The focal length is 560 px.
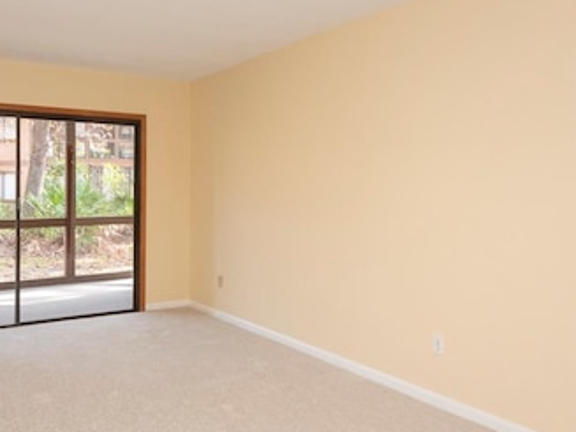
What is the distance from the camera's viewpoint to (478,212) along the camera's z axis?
3.39m

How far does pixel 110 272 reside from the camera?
23.2 ft

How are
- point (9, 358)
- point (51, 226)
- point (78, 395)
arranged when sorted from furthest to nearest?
point (51, 226), point (9, 358), point (78, 395)

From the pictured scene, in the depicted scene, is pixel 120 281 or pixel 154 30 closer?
pixel 154 30

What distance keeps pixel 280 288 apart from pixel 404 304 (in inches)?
52.6

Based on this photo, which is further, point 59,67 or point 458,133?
point 59,67

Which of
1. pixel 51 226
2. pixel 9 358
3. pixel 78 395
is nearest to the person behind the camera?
pixel 78 395

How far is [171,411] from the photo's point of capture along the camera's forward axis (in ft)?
10.6

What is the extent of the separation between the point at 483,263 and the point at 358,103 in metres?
1.42

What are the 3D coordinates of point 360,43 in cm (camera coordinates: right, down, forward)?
(49, -122, 406)

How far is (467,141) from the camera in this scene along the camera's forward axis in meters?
3.43

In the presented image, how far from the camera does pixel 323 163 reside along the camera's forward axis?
14.5 feet

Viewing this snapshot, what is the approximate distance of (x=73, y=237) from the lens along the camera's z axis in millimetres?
6465

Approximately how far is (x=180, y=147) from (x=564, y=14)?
3.98 meters

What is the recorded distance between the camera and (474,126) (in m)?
3.39

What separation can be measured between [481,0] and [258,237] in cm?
265

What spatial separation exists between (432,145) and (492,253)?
74 centimetres

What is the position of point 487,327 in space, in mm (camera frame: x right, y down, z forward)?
(1085, 620, 3354)

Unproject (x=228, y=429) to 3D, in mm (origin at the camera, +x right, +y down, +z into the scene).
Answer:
(-336, 1163, 3041)

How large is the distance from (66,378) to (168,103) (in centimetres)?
327

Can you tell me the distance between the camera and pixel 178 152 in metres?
6.05

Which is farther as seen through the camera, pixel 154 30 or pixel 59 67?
pixel 59 67

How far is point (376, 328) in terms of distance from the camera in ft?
13.2
